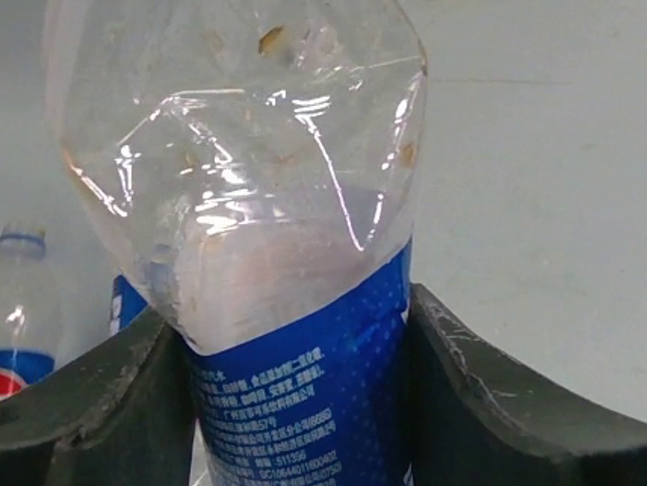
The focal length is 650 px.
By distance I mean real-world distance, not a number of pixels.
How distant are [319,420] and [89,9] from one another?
7.4 cm

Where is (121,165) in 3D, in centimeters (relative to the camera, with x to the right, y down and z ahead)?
(-2.9, -1.1, 9.3)

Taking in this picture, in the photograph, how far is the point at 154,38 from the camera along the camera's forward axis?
3.68 inches

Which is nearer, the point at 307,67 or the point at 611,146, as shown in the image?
the point at 307,67

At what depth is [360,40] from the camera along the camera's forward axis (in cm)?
10.6

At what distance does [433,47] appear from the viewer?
15.01 inches

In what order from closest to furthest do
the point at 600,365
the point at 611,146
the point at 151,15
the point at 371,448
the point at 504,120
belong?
the point at 151,15
the point at 371,448
the point at 600,365
the point at 611,146
the point at 504,120

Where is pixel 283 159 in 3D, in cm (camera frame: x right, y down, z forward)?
(-0.6, -1.3, 9.9)

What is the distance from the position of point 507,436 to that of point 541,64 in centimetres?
32.6

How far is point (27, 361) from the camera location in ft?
1.275

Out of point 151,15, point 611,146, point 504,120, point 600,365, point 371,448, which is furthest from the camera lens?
point 504,120

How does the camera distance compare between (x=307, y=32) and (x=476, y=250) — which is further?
(x=476, y=250)

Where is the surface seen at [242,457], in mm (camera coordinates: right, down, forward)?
(-14, 37, 115)

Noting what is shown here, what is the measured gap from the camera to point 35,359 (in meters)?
0.393

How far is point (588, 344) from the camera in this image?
0.307 metres

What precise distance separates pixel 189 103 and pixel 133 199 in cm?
1.6

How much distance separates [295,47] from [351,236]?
3.1cm

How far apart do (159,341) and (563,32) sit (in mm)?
321

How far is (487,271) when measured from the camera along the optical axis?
33.4 cm

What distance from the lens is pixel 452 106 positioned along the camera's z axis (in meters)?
0.366

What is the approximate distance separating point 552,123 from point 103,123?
0.971 ft

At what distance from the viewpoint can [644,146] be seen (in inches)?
12.65

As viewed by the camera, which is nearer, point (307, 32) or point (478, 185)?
point (307, 32)
